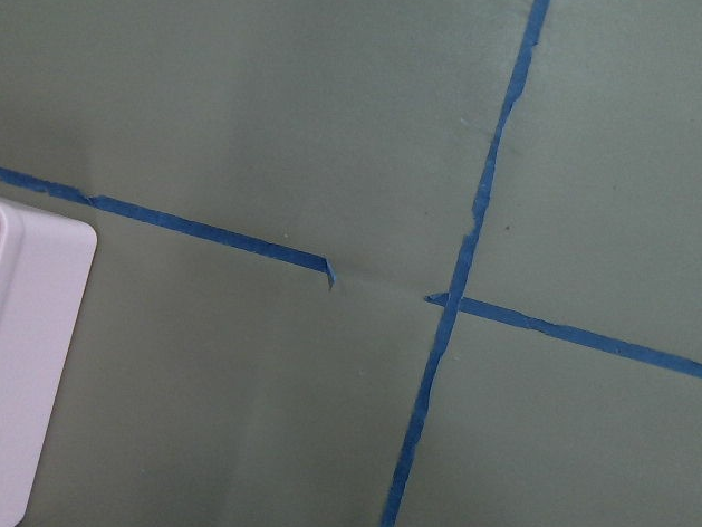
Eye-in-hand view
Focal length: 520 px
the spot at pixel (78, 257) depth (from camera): 341 mm.
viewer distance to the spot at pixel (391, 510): 356 mm.
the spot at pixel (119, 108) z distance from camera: 362 mm.
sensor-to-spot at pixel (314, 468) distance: 359 mm.
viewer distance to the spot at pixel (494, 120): 344 mm.
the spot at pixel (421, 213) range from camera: 349 mm.
